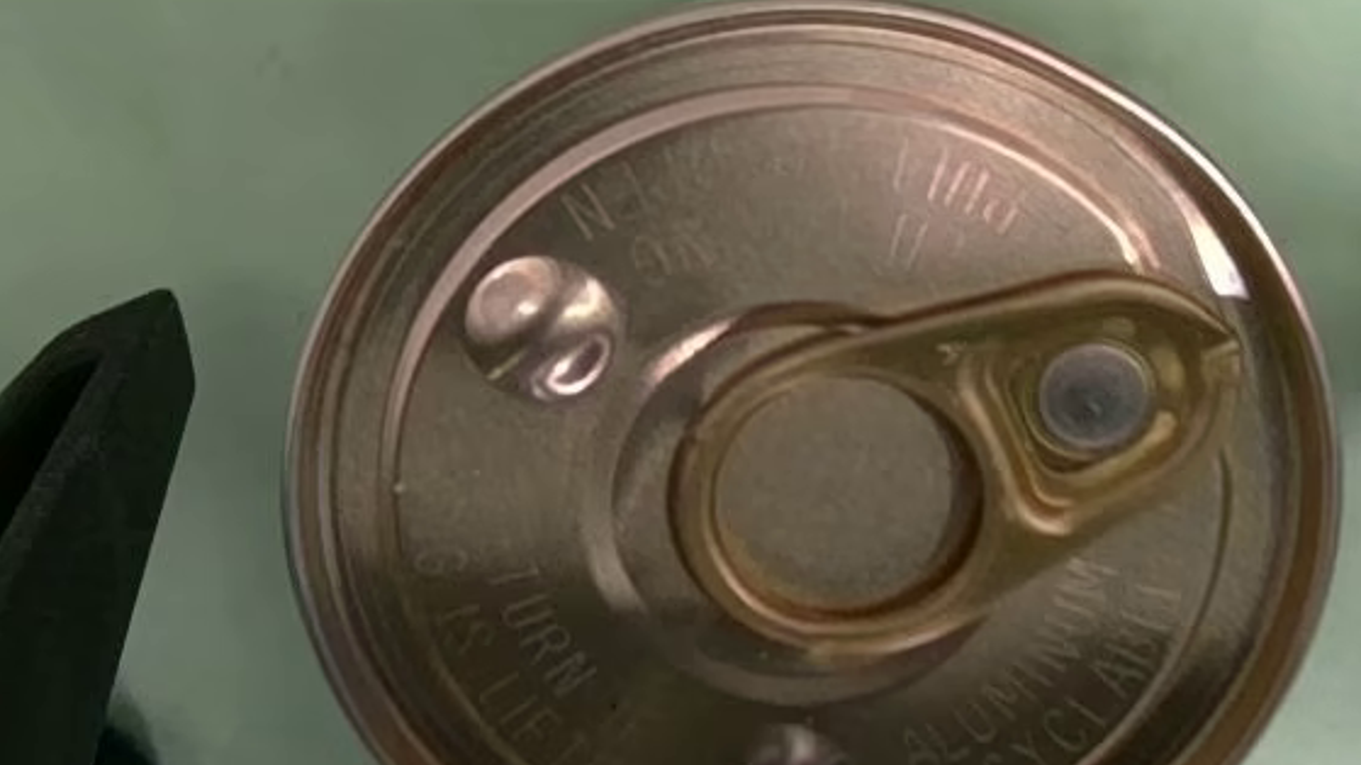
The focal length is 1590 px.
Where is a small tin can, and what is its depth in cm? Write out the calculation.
Pixel: (814, 456)
Opposite edges: (288, 481), (1335, 481)
Span in pixels = 1335 - 288 = 1047 px
True span ≈ 6.8 cm
Distance = focal length × true span / span in pixels = 1590 × 6.8 / 1047 = 10.3 cm
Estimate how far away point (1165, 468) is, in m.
0.099
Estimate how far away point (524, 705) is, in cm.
10.8
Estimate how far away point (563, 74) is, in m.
0.095
